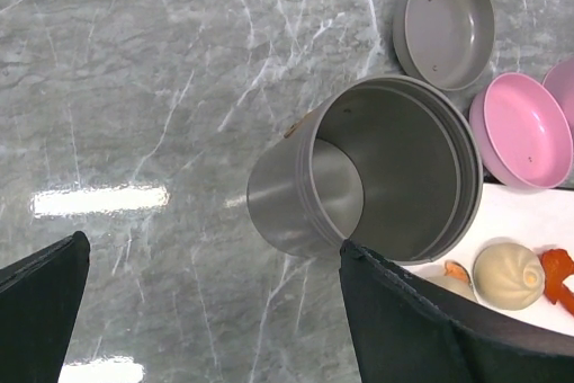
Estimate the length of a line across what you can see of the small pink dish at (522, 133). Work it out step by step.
True size ≈ 11.2 cm
Edge pixels: (501, 74), (542, 189)
Size in pixels = √((542 − 501)² + (189 − 74)²) = 122 px
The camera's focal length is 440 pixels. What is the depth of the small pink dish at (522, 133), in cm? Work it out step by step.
Depth = focal length × true size / size in pixels = 440 × 11.2 / 122 = 40.4 cm
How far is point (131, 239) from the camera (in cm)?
36.3
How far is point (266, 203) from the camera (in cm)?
33.4
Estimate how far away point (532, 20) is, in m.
0.452
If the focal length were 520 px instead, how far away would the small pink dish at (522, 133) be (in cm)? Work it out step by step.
Depth = focal length × true size / size in pixels = 520 × 11.2 / 122 = 47.7 cm
